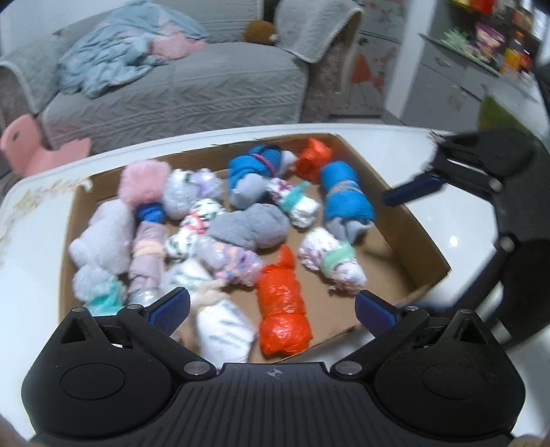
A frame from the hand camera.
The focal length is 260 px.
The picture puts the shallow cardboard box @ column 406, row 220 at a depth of 233 mm.
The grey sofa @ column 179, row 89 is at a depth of 833 mm.
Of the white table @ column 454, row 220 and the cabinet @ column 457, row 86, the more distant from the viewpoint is the cabinet.
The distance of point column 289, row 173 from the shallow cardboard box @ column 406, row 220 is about 153 mm.
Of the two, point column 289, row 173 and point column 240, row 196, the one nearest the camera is point column 240, row 196.
